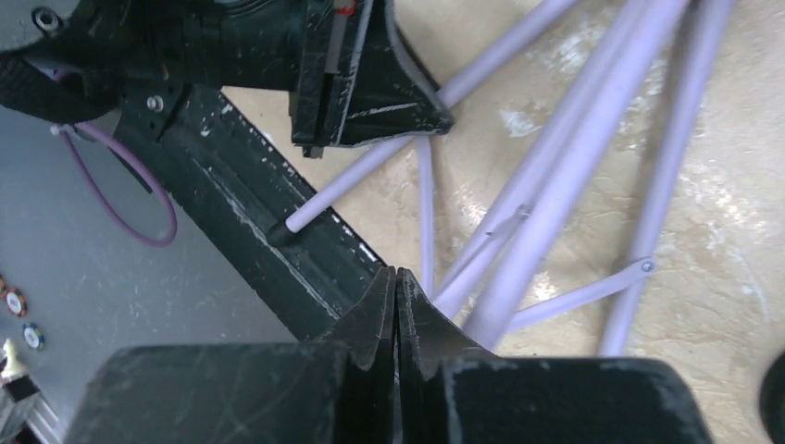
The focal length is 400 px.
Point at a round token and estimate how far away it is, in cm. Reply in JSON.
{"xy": [12, 295], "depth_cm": 50.3}
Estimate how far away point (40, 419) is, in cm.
54.6
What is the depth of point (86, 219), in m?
0.42
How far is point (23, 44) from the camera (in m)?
0.10
